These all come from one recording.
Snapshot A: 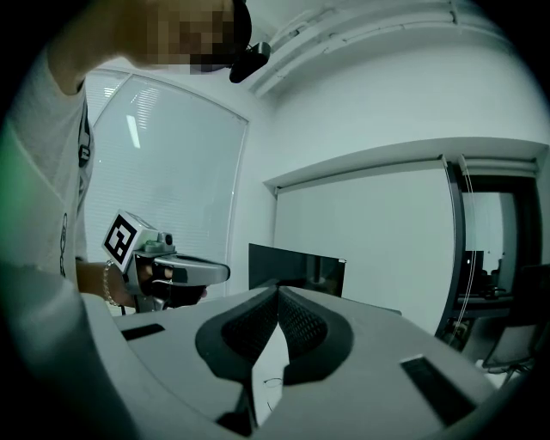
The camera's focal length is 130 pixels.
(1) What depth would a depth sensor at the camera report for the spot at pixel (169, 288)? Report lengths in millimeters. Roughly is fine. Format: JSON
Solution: {"estimate_mm": 140}
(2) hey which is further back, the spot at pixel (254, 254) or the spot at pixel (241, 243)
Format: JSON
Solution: {"estimate": "spot at pixel (241, 243)"}
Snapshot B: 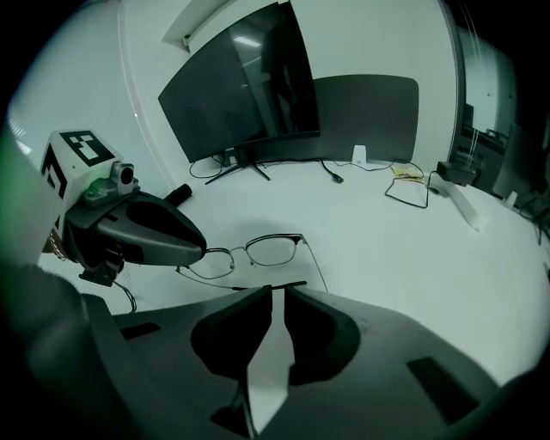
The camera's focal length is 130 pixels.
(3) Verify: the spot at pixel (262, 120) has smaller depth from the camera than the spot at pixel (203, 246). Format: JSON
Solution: {"estimate": false}
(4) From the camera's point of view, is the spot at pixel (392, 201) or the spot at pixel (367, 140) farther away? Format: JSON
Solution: {"estimate": "spot at pixel (367, 140)"}
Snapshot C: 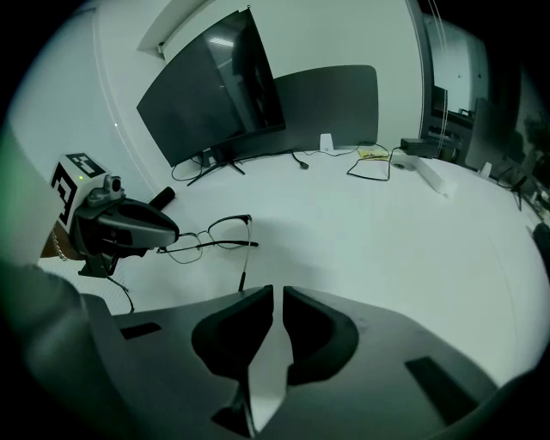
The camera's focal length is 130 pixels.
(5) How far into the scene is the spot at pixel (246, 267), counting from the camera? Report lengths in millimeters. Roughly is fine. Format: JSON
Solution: {"estimate_mm": 157}
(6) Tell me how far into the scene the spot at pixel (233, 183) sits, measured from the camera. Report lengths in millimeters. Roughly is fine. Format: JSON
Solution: {"estimate_mm": 374}
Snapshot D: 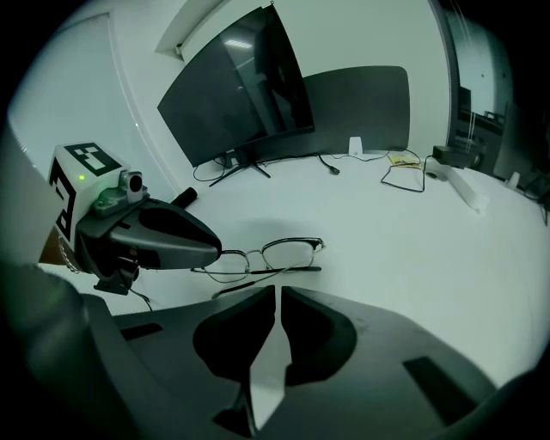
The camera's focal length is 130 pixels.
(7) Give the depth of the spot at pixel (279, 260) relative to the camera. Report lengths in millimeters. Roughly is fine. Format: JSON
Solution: {"estimate_mm": 173}
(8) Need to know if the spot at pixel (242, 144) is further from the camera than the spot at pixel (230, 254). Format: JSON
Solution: {"estimate": true}
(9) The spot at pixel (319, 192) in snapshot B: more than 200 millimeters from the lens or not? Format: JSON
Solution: {"estimate": true}
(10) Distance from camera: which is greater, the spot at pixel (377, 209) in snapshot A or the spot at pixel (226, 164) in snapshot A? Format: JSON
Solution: {"estimate": "spot at pixel (226, 164) in snapshot A"}
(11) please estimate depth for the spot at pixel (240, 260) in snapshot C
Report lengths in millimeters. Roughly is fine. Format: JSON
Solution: {"estimate_mm": 169}
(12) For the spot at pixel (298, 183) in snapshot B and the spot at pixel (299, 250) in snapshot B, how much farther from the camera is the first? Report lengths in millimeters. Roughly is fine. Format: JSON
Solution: {"estimate_mm": 149}
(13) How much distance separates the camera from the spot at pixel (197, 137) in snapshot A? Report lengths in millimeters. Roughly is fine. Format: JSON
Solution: {"estimate_mm": 862}
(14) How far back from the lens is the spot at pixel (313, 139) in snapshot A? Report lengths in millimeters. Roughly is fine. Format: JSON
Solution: {"estimate_mm": 905}
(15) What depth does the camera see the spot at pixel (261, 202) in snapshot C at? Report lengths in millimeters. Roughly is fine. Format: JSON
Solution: {"estimate_mm": 255}
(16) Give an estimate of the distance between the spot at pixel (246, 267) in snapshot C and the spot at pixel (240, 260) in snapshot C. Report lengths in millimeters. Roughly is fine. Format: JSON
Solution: {"estimate_mm": 17}
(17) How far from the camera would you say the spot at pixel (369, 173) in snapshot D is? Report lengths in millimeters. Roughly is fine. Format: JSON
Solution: {"estimate_mm": 259}
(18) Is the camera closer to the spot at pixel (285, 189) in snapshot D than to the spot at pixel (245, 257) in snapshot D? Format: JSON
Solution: {"estimate": false}
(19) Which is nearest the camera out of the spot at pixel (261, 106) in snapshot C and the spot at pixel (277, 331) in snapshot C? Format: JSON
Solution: {"estimate": "spot at pixel (277, 331) in snapshot C"}
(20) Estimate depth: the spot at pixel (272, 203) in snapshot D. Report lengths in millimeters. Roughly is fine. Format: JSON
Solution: {"estimate_mm": 282}
